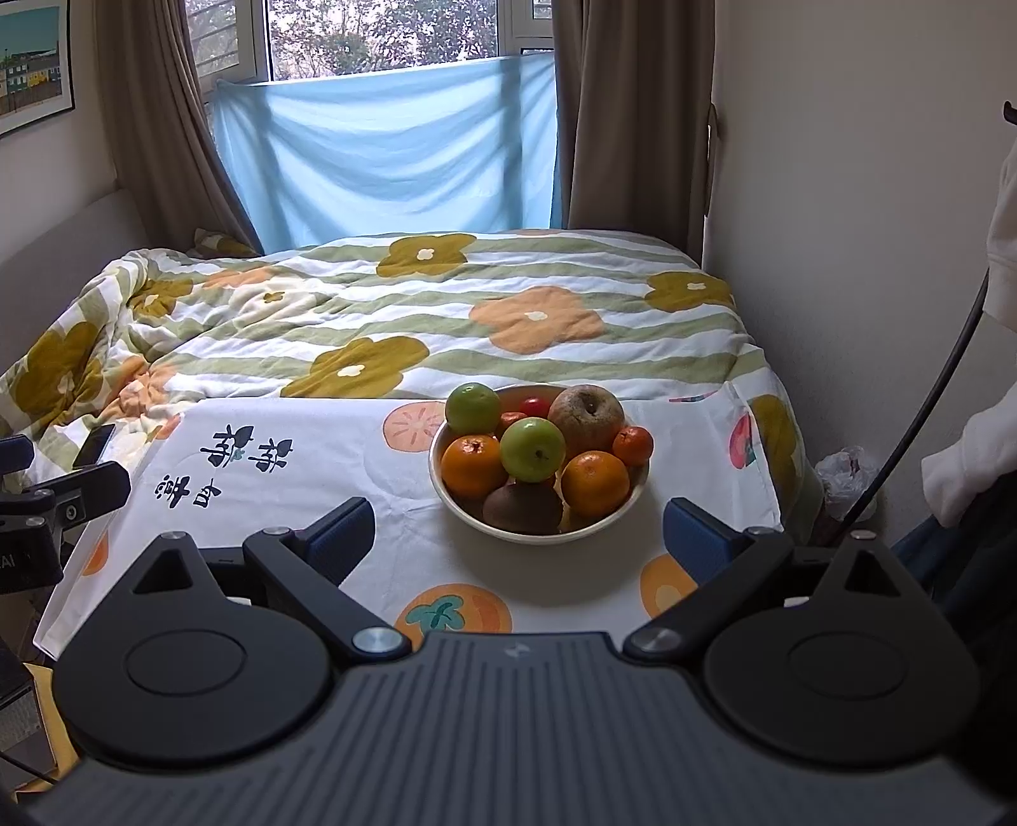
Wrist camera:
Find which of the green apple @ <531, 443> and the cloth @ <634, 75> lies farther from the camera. the cloth
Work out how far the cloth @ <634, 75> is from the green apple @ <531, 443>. approximately 133.8 centimetres
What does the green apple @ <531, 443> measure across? approximately 5.1 centimetres
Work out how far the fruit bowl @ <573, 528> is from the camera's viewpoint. approximately 37.9 centimetres
